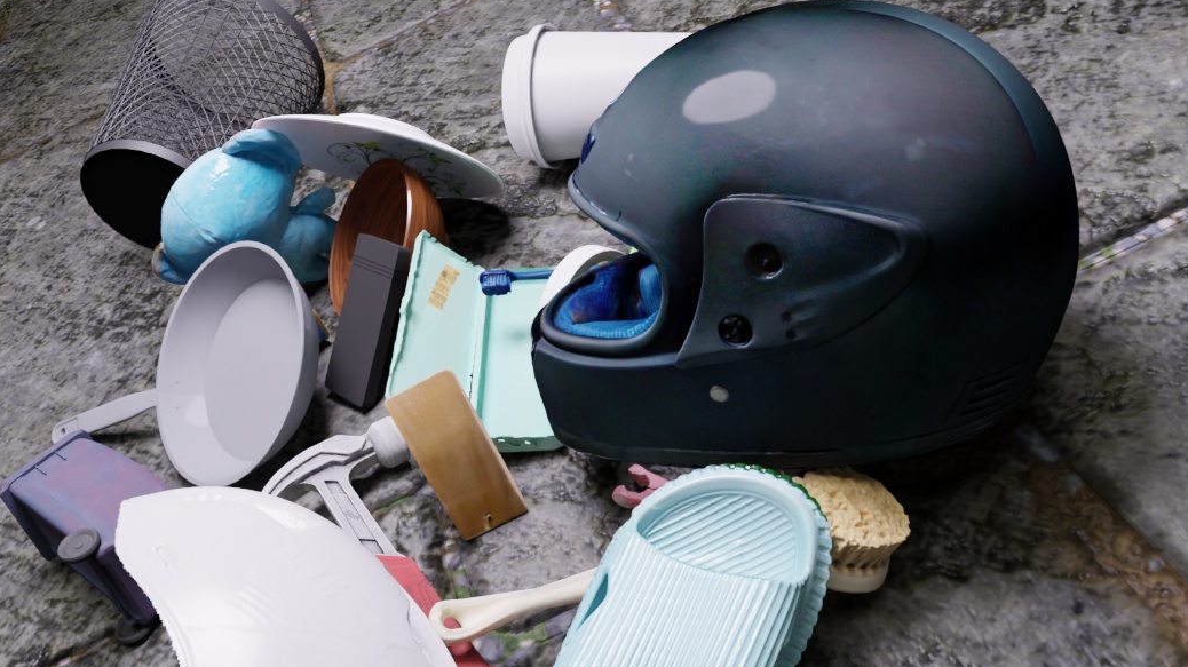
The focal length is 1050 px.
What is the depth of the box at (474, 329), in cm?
79.5
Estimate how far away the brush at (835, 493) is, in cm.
58.4
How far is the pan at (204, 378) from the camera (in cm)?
90.1
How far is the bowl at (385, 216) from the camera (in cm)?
92.4
